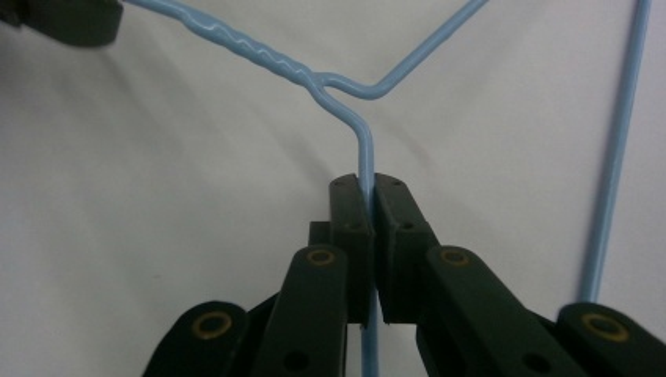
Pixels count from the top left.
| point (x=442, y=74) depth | 5.7 in |
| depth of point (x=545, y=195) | 5.2 in |
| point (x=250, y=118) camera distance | 5.6 in |
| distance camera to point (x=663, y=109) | 5.5 in |
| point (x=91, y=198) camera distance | 5.3 in |
